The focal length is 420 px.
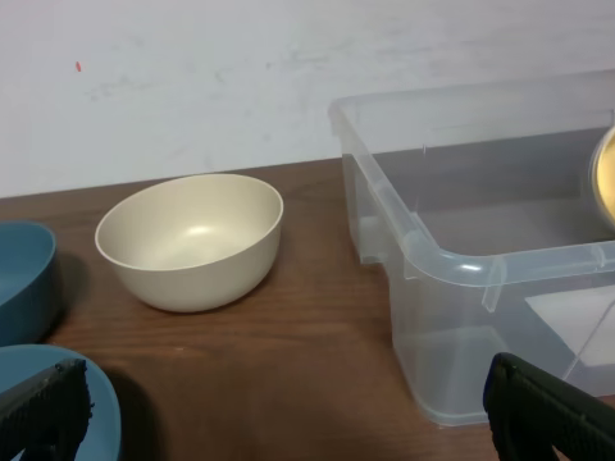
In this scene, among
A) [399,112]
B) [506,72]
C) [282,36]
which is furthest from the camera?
[506,72]

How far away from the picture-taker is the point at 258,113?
558mm

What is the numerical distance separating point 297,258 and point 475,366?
21.4 centimetres

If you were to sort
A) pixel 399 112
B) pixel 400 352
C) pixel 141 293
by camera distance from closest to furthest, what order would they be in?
1. pixel 400 352
2. pixel 141 293
3. pixel 399 112

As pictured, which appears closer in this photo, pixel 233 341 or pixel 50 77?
pixel 233 341

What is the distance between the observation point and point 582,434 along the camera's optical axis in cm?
6.5

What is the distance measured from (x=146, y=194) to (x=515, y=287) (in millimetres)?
328

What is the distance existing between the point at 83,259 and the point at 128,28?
28.2 centimetres

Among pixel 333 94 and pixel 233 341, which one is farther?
pixel 333 94

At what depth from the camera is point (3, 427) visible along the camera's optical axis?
0.211 ft

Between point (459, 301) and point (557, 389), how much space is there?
12.0 centimetres

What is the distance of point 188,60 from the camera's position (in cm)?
51.2

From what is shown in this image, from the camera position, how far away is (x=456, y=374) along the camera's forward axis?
8.82 inches

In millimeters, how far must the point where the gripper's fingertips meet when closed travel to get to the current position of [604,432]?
60

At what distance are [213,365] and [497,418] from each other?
0.245 metres

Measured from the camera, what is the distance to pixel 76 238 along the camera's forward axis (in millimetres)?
460

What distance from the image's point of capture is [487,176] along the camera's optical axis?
441 mm

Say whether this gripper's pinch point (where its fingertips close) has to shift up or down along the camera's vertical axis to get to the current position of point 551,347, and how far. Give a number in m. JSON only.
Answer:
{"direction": "down", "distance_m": 0.026}

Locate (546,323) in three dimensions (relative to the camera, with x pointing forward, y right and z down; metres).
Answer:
(0.206, 0.114, 0.044)

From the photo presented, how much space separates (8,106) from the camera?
20.19 inches

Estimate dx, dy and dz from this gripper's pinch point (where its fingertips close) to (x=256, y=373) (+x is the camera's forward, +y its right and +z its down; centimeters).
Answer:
(19.6, -2.8, 6.7)

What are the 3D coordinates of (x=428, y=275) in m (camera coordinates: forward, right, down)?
(0.177, 0.050, 0.019)

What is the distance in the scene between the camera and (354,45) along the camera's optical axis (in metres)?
0.527

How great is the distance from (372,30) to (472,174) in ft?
0.743

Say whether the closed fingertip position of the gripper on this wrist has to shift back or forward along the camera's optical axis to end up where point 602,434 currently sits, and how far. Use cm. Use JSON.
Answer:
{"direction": "back", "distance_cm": 3.2}

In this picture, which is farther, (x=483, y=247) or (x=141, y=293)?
(x=483, y=247)

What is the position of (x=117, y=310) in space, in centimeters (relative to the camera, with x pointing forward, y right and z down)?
(35.1, -16.6, 7.0)
